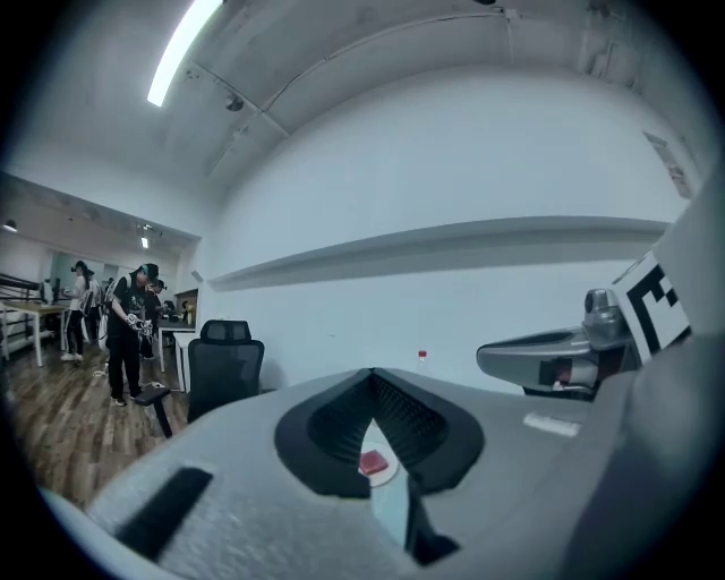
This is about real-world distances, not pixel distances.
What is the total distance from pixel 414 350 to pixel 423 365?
0.545ft

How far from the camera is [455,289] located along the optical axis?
2.446 ft

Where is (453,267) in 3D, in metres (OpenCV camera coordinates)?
(0.424, -0.099, 0.762)

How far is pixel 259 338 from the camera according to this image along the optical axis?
4.562ft

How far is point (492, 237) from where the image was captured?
0.686 meters

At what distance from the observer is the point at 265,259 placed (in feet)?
3.974

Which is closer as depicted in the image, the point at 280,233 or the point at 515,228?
the point at 515,228

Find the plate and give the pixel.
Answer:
(387,477)

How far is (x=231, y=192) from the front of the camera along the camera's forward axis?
6.967 feet

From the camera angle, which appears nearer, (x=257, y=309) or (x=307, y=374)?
(x=307, y=374)

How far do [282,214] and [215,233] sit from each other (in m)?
1.937

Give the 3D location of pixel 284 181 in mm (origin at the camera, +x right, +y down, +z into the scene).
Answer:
(-714, -952, 1297)

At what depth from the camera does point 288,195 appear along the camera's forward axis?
122.1cm

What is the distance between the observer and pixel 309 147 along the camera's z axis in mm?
1233

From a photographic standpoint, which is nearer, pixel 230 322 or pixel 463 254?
pixel 463 254

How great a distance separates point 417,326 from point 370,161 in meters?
0.976

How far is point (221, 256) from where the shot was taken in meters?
1.767

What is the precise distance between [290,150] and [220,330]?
5.915ft
